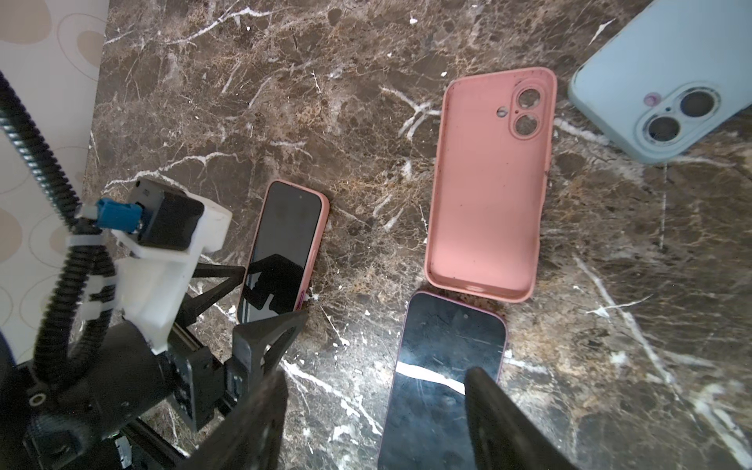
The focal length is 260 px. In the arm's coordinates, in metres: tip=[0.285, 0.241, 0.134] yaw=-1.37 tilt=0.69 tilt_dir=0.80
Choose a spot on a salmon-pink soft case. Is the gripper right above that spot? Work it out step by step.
Salmon-pink soft case: at (497, 126)
Where the gripper would land: (436, 318)
Offset right in the image ≈ 0.047 m
Offset up in the image ≈ 0.131 m
Image right, in the arm's axes = (cos(yaw), sin(yaw)) = (cos(-1.37), sin(-1.37)) = (0.199, -0.980)
Image up, in the arm's axes = (-sin(yaw), cos(yaw)) = (0.980, 0.199)
Move = offset right * image right + offset up * image up = 0.047 * (0.199, -0.980) + 0.131 * (0.980, 0.199) = (0.138, -0.020) m
Target = tip + move = (0.285, 0.241) + (0.138, -0.020) = (0.423, 0.221) m
Distance to move = sqrt(0.138^2 + (-0.020)^2) = 0.139 m
Lined up (within 0.02 m)? 0.139 >= 0.02, so no
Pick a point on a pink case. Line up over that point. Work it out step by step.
Pink case: at (325, 201)
Where the gripper would land: (436, 318)
Offset right in the image ≈ -0.099 m
Offset up in the image ≈ 0.091 m
Image right, in the arm's axes = (cos(yaw), sin(yaw)) = (cos(-1.37), sin(-1.37)) = (0.199, -0.980)
Image up, in the arm's axes = (-sin(yaw), cos(yaw)) = (0.980, 0.199)
Move = offset right * image right + offset up * image up = -0.099 * (0.199, -0.980) + 0.091 * (0.980, 0.199) = (0.069, 0.115) m
Target = tip + move = (0.285, 0.241) + (0.069, 0.115) = (0.354, 0.356) m
Distance to move = sqrt(0.069^2 + 0.115^2) = 0.134 m
Lined up before the move (within 0.02 m)? 0.134 >= 0.02, so no
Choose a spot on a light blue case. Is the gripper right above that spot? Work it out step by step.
Light blue case: at (680, 53)
Where the gripper would land: (436, 318)
Offset right in the image ≈ 0.143 m
Offset up in the image ≈ 0.151 m
Image right, in the arm's axes = (cos(yaw), sin(yaw)) = (cos(-1.37), sin(-1.37)) = (0.199, -0.980)
Image up, in the arm's axes = (-sin(yaw), cos(yaw)) = (0.980, 0.199)
Move = offset right * image right + offset up * image up = 0.143 * (0.199, -0.980) + 0.151 * (0.980, 0.199) = (0.176, -0.110) m
Target = tip + move = (0.285, 0.241) + (0.176, -0.110) = (0.461, 0.131) m
Distance to move = sqrt(0.176^2 + (-0.110)^2) = 0.208 m
Lined up (within 0.02 m)? 0.208 >= 0.02, so no
